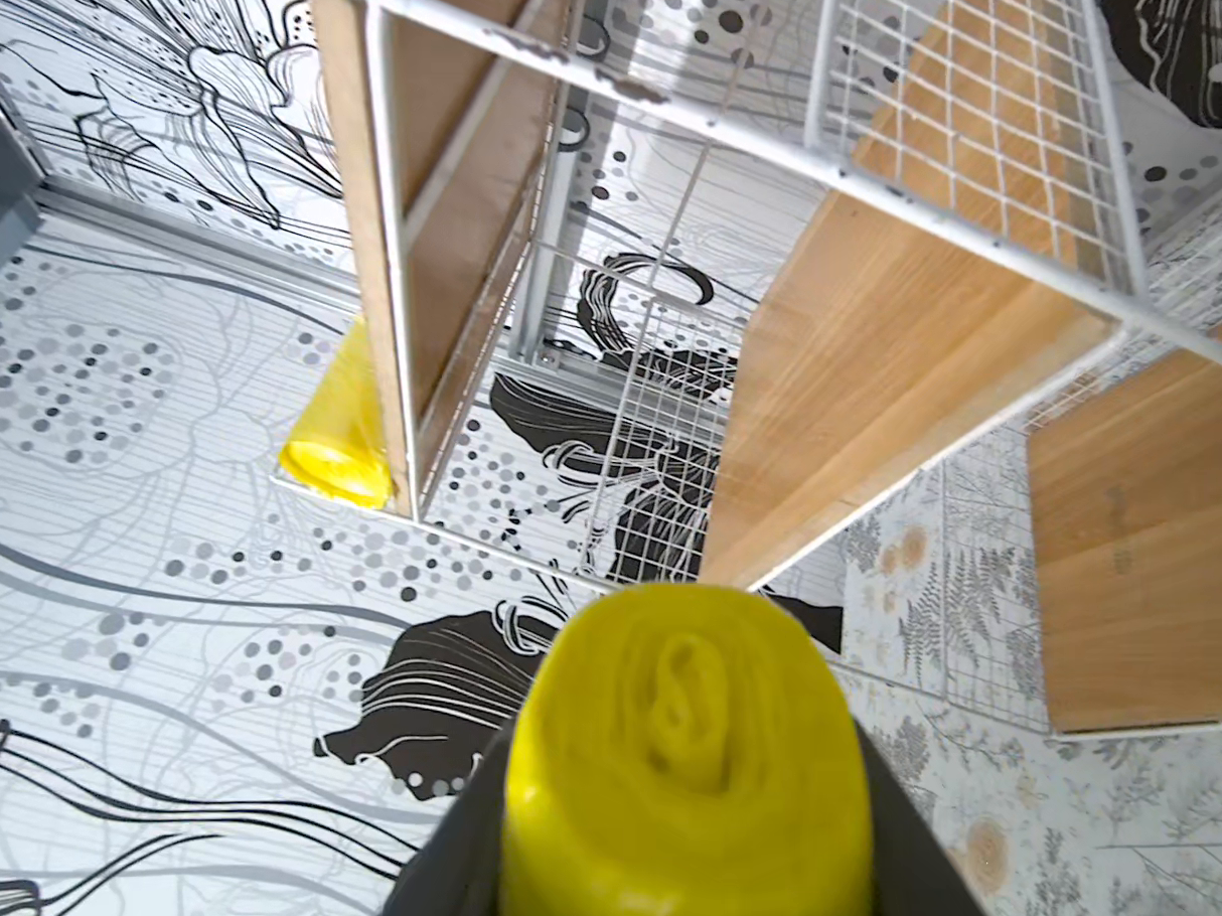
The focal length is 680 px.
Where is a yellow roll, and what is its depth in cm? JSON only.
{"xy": [684, 828], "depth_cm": 6.7}
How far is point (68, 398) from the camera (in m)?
0.65
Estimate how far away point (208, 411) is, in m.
0.69
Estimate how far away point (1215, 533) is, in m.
0.35
